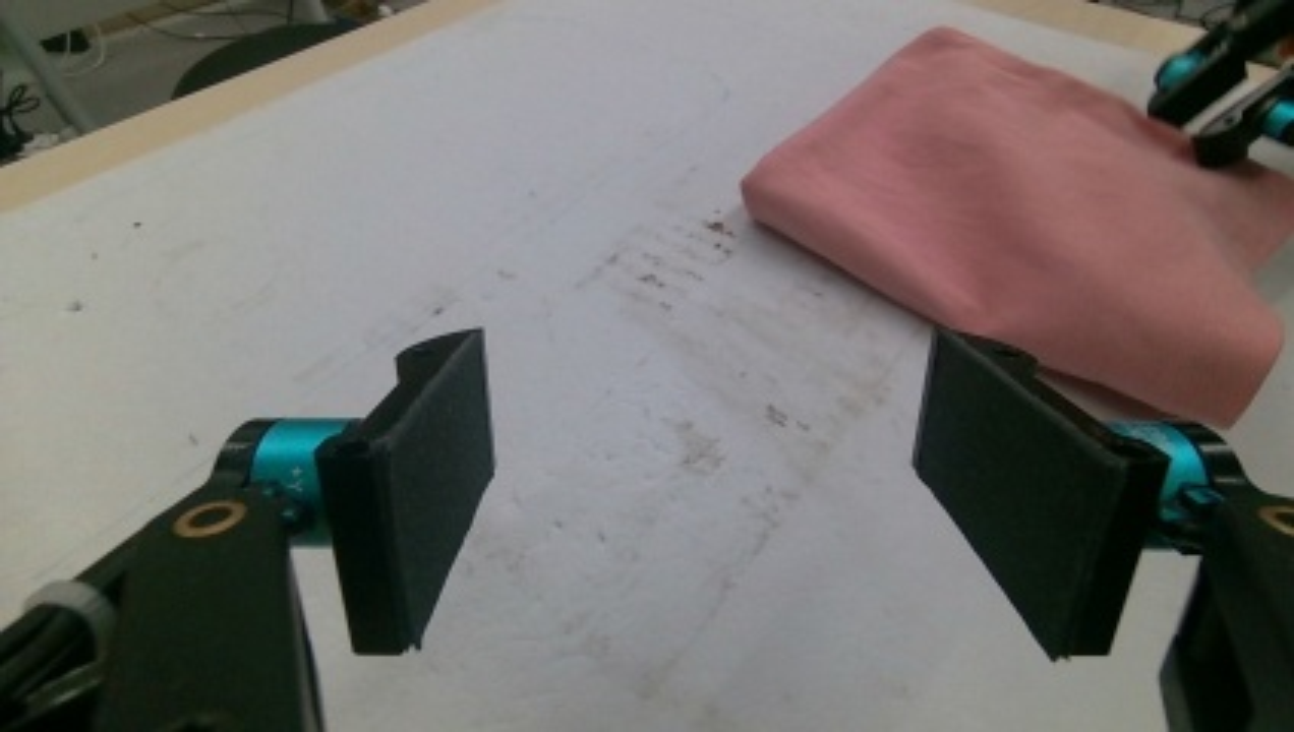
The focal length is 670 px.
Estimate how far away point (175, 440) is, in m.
0.23
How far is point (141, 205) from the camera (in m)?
0.31
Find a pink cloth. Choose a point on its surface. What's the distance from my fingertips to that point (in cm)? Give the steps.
Where the fingertips would meet: at (703, 409), depth ≈ 11.4 cm
Pink cloth: at (996, 190), depth ≈ 26.5 cm
Forward = object depth − fingertip depth = 26.5 − 11.4 = 15.1 cm
Right of the fingertips ≈ 13.1 cm
Down from the fingertips ≈ -7.8 cm
Total distance = √(forward² + right² + down²) = √(15.1² + 13.1² + (-7.8)²) = 21.5 cm
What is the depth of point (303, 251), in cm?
28.9
